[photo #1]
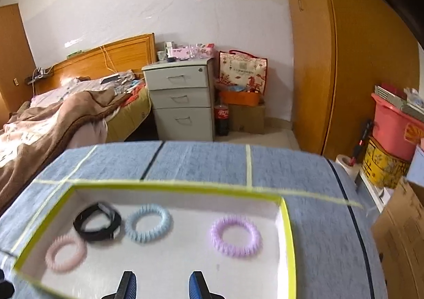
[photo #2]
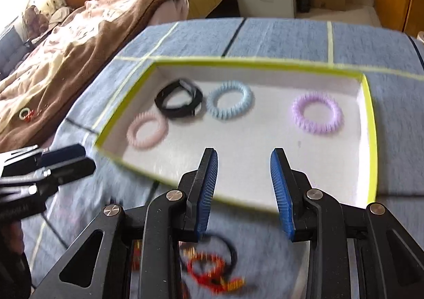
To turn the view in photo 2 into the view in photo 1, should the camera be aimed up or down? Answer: up
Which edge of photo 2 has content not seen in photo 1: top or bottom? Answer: bottom
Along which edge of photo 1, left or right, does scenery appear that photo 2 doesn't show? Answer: right
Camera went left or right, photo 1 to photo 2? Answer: left
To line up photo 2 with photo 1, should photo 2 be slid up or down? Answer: down
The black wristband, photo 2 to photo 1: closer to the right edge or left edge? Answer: left edge
